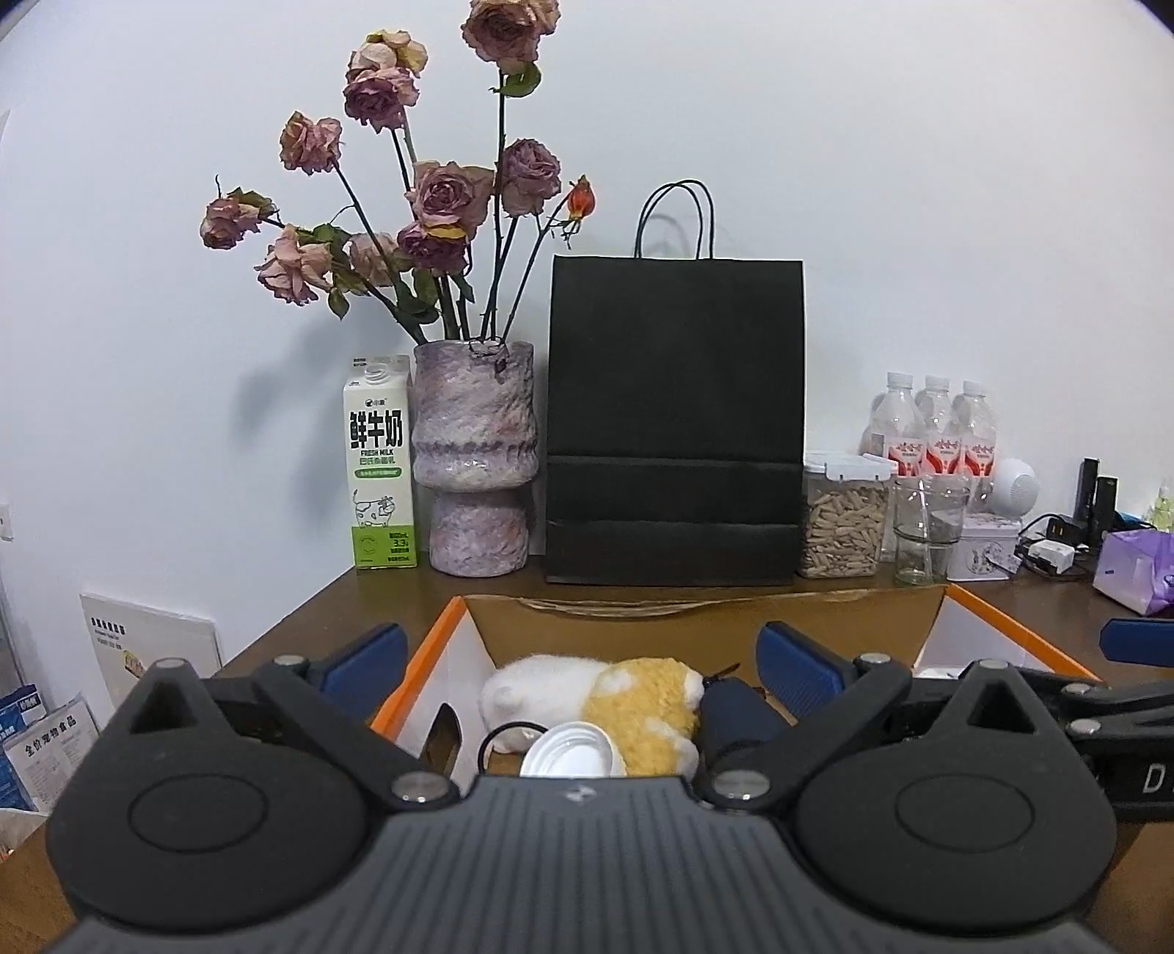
Operator: On a centred gripper, which side is a bumper pad against the cardboard box at pixel (931, 627) least needed, left or right?
a: left b: right
Robot: a
Operator: Pulling the cardboard box at pixel (931, 627) to centre it in the picture: is the trailing edge its right or left side?
a: right b: left
Robot: a
